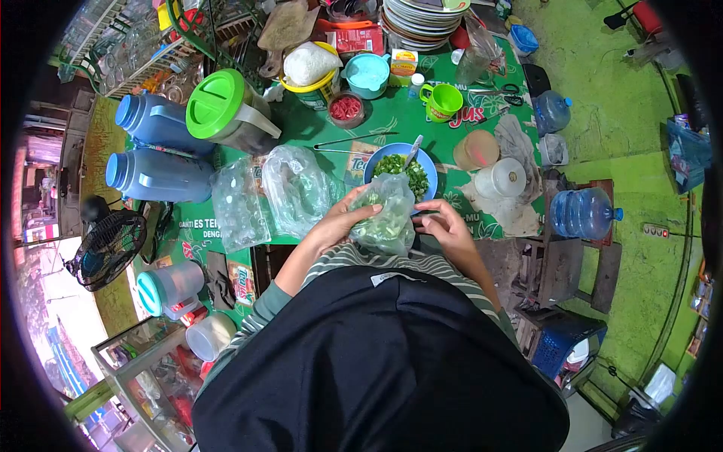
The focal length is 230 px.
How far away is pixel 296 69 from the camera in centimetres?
39.5

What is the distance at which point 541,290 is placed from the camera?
40.82 inches

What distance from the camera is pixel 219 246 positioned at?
59.9 cm

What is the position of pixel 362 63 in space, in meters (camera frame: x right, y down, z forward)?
(-0.010, -0.393, 0.482)

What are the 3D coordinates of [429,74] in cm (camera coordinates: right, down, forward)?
(18.2, -42.4, 55.8)

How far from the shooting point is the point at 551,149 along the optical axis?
111.2 centimetres

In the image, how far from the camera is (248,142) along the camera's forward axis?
20.85 inches

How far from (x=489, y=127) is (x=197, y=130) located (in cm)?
72.1

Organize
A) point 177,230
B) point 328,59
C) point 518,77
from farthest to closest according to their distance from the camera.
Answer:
point 177,230, point 518,77, point 328,59

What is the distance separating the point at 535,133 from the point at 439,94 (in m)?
0.34

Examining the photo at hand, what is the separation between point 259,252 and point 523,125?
2.935 ft

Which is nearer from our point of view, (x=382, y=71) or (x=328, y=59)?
(x=328, y=59)

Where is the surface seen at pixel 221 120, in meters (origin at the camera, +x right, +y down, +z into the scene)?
(-0.270, -0.186, 0.342)

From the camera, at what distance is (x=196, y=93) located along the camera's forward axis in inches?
12.90

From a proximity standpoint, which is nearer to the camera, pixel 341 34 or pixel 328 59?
pixel 328 59

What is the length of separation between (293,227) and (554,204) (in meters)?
1.27

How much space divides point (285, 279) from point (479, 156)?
1.551ft

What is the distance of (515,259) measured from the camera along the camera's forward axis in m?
1.36

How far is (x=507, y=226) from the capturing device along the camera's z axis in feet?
1.87

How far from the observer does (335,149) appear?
1.907 ft

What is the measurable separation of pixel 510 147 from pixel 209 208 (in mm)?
899

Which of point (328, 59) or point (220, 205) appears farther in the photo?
point (220, 205)

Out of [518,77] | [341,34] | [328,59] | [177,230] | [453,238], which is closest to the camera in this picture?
[453,238]
